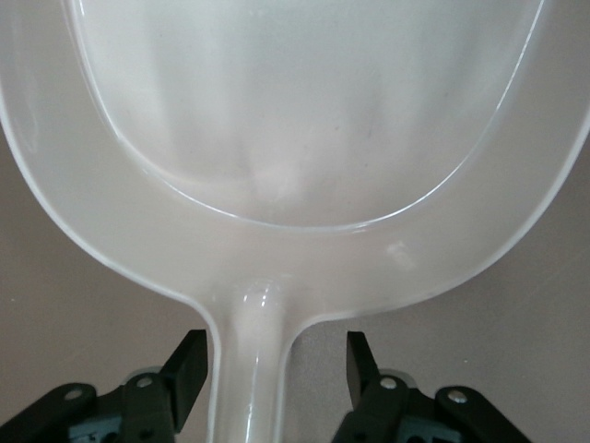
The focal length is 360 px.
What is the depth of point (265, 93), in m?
0.165
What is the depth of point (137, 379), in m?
0.114
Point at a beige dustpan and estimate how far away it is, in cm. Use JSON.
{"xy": [313, 138], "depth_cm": 17.1}
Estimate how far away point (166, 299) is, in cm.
21.5
